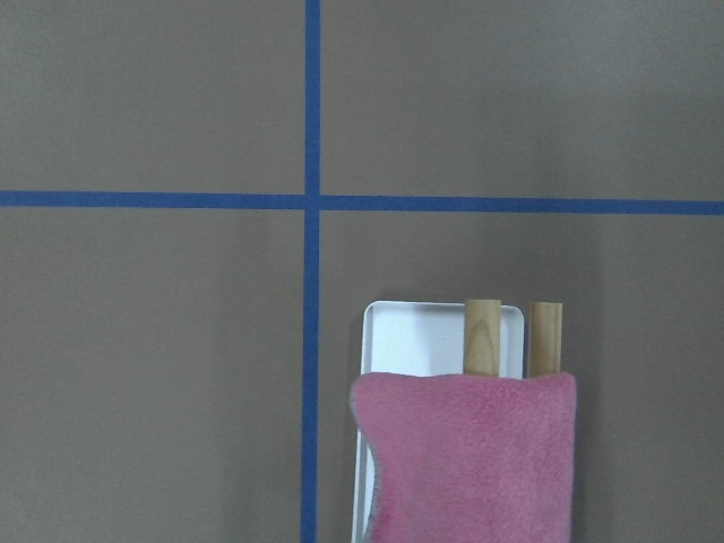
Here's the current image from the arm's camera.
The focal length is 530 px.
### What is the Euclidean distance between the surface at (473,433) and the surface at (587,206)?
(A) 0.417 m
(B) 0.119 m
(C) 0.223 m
(C)

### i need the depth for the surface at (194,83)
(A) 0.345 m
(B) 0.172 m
(A)

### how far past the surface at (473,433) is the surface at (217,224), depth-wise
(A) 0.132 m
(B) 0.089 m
(A)

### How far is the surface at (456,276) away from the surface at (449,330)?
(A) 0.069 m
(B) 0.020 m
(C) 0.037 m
(C)

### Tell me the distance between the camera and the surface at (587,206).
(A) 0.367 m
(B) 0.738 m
(A)

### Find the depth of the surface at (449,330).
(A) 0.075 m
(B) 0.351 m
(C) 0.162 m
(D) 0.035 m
(B)

